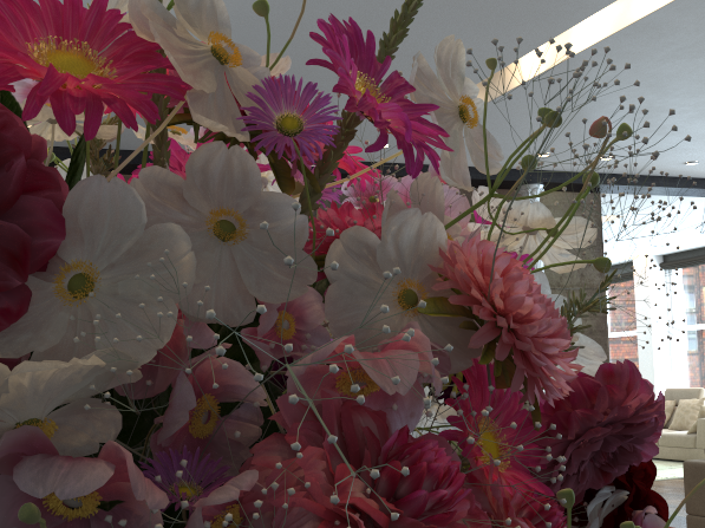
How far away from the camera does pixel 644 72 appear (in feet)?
20.1

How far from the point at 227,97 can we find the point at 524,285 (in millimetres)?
126

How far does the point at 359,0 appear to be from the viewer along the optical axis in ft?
16.0

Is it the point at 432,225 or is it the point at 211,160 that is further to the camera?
the point at 432,225

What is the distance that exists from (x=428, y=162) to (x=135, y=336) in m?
8.29

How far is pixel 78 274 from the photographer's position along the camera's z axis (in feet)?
1.06

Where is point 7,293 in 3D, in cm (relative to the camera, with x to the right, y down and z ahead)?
(-11, 1, 33)

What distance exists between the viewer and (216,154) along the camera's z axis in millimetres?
379

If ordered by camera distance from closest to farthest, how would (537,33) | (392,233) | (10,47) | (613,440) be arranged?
(10,47) < (392,233) < (613,440) < (537,33)

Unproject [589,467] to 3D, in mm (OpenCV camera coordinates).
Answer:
(114, 98, 496)

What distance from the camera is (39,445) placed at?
0.30 metres

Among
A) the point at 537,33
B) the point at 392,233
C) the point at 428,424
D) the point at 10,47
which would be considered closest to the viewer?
the point at 10,47

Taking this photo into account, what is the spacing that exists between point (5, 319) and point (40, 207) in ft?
0.12

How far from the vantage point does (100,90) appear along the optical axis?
1.14 ft

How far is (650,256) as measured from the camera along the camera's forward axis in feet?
52.9

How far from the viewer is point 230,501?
323 millimetres

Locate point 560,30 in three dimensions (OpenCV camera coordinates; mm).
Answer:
(1062, -1194, 5327)

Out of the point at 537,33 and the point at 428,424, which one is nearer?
the point at 428,424

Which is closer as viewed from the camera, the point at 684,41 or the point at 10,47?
the point at 10,47

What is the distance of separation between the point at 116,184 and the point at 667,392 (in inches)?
587

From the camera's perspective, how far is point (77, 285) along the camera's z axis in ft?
1.06

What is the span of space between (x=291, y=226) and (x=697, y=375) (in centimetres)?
1605

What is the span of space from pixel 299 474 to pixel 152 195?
0.12 meters
